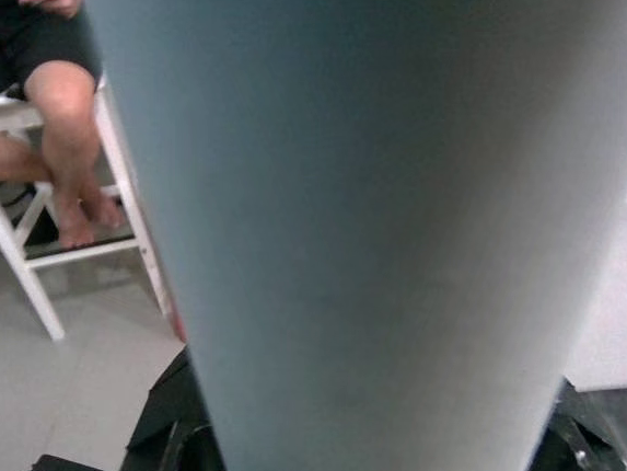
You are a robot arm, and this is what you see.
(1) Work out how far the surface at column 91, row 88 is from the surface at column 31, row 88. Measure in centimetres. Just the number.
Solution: 11.5
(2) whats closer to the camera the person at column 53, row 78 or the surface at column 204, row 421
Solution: surface at column 204, row 421
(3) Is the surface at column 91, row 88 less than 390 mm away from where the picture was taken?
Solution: no
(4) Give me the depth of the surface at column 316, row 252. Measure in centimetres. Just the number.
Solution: 4.5
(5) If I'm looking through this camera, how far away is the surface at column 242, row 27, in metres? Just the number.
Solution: 0.037
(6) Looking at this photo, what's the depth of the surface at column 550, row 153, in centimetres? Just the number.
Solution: 4.1
